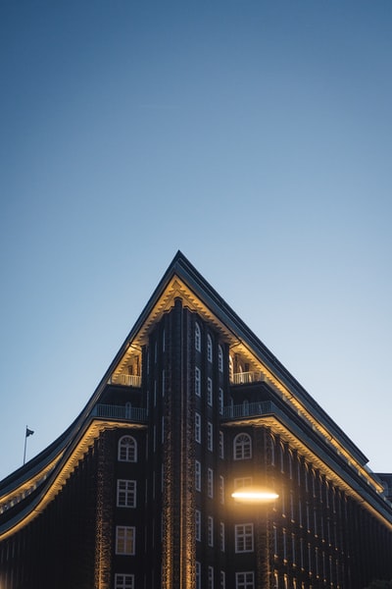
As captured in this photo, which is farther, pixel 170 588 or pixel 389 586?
pixel 389 586

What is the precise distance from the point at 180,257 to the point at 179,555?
24.2m

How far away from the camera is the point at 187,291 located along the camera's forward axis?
73812 mm

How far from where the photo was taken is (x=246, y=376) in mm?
79500

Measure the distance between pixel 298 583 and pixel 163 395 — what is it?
2030 cm

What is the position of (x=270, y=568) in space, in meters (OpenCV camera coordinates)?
(5.80, 21.18, 68.94)

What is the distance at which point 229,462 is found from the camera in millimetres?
73312

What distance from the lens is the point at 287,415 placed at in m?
79.0

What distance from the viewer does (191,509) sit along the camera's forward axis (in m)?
66.4

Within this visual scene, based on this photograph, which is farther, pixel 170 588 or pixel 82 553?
pixel 82 553

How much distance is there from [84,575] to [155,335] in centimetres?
2106

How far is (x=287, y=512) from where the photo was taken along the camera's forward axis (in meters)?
76.8

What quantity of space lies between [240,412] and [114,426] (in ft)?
35.0

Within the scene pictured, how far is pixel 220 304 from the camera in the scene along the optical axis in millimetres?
76938

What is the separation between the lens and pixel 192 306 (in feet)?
245

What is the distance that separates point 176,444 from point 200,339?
10198mm

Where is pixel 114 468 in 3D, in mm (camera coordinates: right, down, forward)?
(-6625, 14084, 72188)

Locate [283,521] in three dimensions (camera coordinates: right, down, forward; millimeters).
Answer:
(7390, 19116, 75125)

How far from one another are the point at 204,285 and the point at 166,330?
5241 millimetres

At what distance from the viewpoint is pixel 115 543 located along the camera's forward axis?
228 feet

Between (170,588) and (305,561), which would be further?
(305,561)
